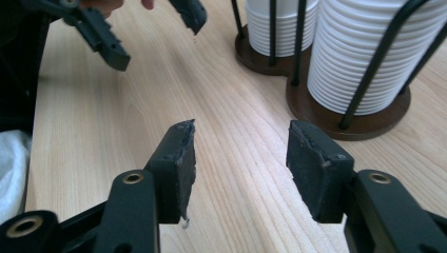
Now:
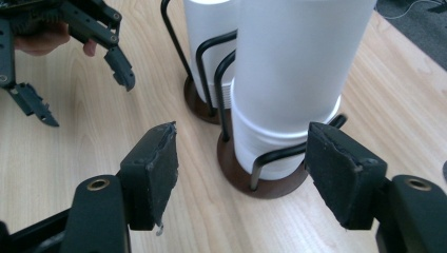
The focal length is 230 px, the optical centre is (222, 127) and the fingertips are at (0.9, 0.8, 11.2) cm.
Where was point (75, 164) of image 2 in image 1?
[123, 134]
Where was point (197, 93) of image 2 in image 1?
[251, 47]
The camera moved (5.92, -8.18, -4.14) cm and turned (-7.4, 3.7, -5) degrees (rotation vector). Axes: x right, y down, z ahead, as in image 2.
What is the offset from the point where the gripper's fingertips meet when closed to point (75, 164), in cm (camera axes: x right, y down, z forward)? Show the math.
Match in image 1: (123, 134)
Lens distortion: small
Without the rotation = (123, 134) rotated by (7.4, -3.7, 5) degrees = (105, 94)
Shift in y = 94 − 164 = -70 px
Pixels from centre = 94 − 127 = -33 px
Depth = (focal length × move down − pixels from centre × move ahead) / shift = (230 × (-8.18) − (-33) × (-4.14)) / (-70) = (-1881.4 − 136.62) / (-70) = -2018.02 / (-70) = 28.8 cm
Right of the camera ≈ -18.6 cm
Down from the camera ≈ 4.8 cm
From the fingertips = (right, down, depth) − fingertips = (-18.6, 4.8, 28.8) − (0.9, 0.8, 11.2) = (-19.5, 4.0, 17.6) cm
Between the fingers? no
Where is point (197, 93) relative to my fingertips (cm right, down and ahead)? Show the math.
Match in image 1: (251, 47)
Lens distortion: small
Without the rotation = (251, 47) rotated by (7.4, -3.7, 5) degrees = (246, 15)
Shift in y = 15 − 93 = -78 px
Pixels from centre = 15 − 127 = -112 px
Depth = (focal length × move down − pixels from centre × move ahead) / shift = (230 × (-8.18) − (-112) × (-4.14)) / (-78) = (-1881.4 − 463.68) / (-78) = -2345.08 / (-78) = 30.1 cm
Right of the camera = (x − centre x) × depth / focal length = (197 − 222) × 30.1 / 230 = -3.3 cm
Down from the camera = (y − centre y) × depth / focal length = (93 − 127) × 30.1 / 230 = -4.4 cm
From the fingertips = (right, down, depth) − fingertips = (-3.3, -4.4, 30.1) − (0.9, 0.8, 11.2) = (-4.2, -5.2, 18.9) cm
Between the fingers? no
